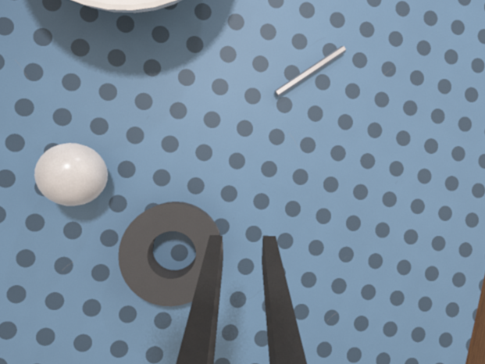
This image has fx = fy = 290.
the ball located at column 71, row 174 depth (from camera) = 16 cm
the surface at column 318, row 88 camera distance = 22 cm
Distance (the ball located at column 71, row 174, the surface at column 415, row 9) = 28 cm
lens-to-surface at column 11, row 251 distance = 20 cm
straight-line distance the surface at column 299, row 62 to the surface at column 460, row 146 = 15 cm
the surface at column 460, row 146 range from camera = 24 cm
